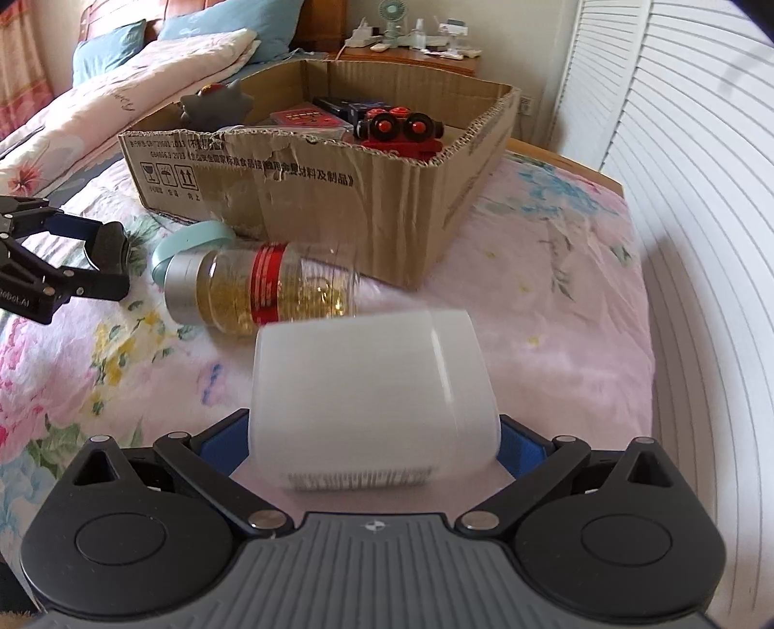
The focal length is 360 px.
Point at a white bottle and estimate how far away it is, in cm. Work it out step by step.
Location: (373, 382)
Opposite edges: (250, 414), (491, 388)
Size in the image = sqrt((491 - 250)**2 + (414 - 388)**2) = 242 px
True size ~ 8.3 cm
Distance from the camera = focal length * true size / size in the image = 360 * 8.3 / 242 = 12.3 cm
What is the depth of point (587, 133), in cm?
73.7
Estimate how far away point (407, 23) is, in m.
0.988
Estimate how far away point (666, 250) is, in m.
0.336
